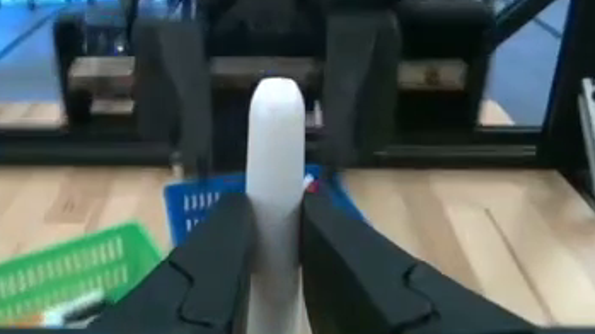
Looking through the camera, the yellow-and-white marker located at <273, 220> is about 10 centimeters away.
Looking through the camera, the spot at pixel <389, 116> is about 23 centimeters away.
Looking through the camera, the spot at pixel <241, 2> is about 23 centimeters away.
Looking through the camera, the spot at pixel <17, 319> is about 40 centimeters away.
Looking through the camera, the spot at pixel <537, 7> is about 55 centimeters away.
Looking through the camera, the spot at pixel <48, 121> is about 69 centimeters away.
